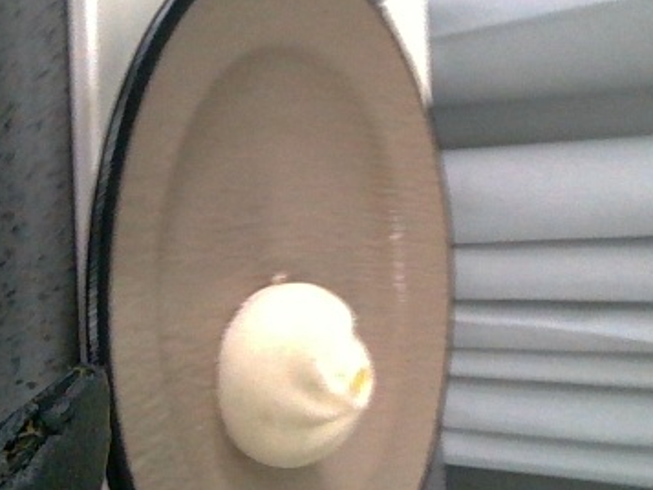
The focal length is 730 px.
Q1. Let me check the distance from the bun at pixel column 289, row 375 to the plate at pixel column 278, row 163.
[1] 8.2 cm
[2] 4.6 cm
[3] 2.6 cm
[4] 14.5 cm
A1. [1] 8.2 cm

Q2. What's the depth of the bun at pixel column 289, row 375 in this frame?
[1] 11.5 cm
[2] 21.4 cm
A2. [2] 21.4 cm

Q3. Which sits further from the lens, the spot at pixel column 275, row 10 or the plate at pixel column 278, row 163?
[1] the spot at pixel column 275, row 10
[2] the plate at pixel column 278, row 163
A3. [2] the plate at pixel column 278, row 163

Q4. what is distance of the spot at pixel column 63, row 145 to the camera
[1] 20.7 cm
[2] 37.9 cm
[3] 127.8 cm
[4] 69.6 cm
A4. [1] 20.7 cm

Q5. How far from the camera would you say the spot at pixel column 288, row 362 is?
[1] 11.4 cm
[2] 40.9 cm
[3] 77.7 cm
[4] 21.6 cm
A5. [4] 21.6 cm

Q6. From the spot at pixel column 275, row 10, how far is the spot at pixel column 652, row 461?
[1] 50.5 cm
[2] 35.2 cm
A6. [2] 35.2 cm

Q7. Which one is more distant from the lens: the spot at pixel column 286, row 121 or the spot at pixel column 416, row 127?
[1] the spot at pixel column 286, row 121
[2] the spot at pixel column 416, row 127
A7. [2] the spot at pixel column 416, row 127

